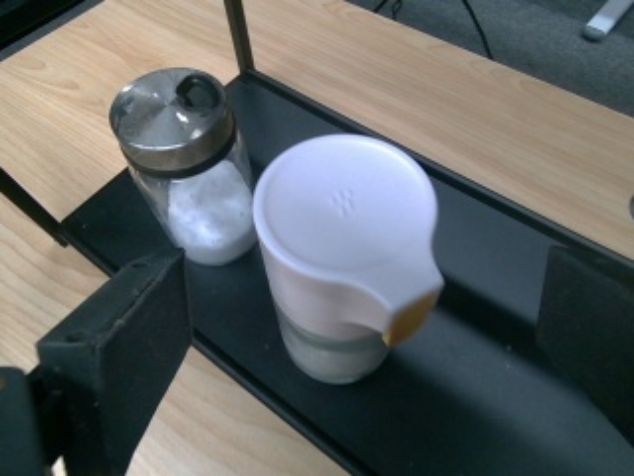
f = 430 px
(1) If the image centre were the origin and the x-axis pointed right, would the metal cap at (173, 123)'s x value be negative or positive?
1. negative
2. positive
Solution: 1. negative
(2) If the metal cap at (173, 123) slid sideways at a constant speed, which way, right or left, would get it out of the photo later?
1. left
2. right
Solution: 2. right
